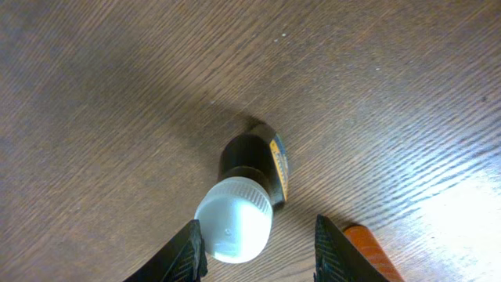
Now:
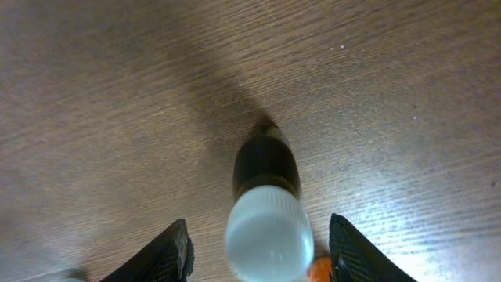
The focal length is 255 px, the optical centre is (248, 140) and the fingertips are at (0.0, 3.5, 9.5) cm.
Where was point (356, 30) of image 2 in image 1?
[290, 15]
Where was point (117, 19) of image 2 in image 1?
[98, 90]
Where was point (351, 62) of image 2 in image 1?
[297, 44]
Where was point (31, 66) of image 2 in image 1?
[50, 152]
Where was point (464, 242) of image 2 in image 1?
[482, 166]
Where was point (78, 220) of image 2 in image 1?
[126, 267]
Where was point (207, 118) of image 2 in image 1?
[197, 141]
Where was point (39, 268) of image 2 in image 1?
out of view
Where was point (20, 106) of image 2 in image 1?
[52, 188]
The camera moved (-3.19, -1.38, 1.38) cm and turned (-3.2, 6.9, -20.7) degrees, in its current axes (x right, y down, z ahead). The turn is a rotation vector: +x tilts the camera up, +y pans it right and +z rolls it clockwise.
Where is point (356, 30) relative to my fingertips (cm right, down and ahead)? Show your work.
In image 1: (290, 15)
Lens distortion: small
Without the rotation = (290, 15) rotated by (3.2, -6.9, 20.7) degrees = (304, 18)
Disparity in x = 304 − 356 = -52 px
Pixels from centre = 304 − 248 = 56 px
Depth = (focal length × move right − pixels from centre × move ahead) / disparity = (255 × (-3.19) − 56 × 1.38) / (-52) = (-813.45 − 77.28) / (-52) = -890.73 / (-52) = 17.1 cm
Right of the camera = (x − centre x) × depth / focal length = (356 − 248) × 17.1 / 255 = 7.2 cm
Down from the camera = (y − centre y) × depth / focal length = (30 − 140) × 17.1 / 255 = -7.4 cm
From the fingertips = (right, down, depth) − fingertips = (7.2, -7.4, 17.1) − (0.0, 3.5, 9.5) = (7.2, -10.9, 7.6) cm
Between the fingers? no
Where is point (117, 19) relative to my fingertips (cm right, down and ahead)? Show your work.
In image 1: (98, 90)
Lens distortion: small
Without the rotation = (98, 90) rotated by (3.2, -6.9, 20.7) degrees = (84, 10)
Disparity in x = 84 − 117 = -33 px
Pixels from centre = 84 − 248 = -164 px
Depth = (focal length × move right − pixels from centre × move ahead) / disparity = (255 × (-3.19) − (-164) × 1.38) / (-33) = (-813.45 − (-226.32)) / (-33) = -587.13 / (-33) = 17.8 cm
Right of the camera = (x − centre x) × depth / focal length = (117 − 248) × 17.8 / 255 = -9.1 cm
Down from the camera = (y − centre y) × depth / focal length = (19 − 140) × 17.8 / 255 = -8.4 cm
From the fingertips = (right, down, depth) − fingertips = (-9.1, -8.4, 17.8) − (0.0, 3.5, 9.5) = (-9.1, -11.9, 8.3) cm
Between the fingers? no
